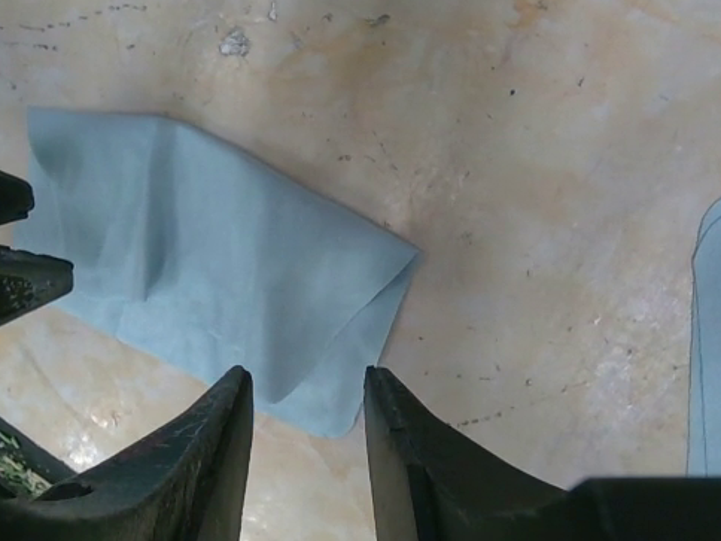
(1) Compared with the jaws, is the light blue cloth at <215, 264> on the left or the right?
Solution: left
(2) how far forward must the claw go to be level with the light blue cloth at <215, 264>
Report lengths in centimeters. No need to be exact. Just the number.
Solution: 5
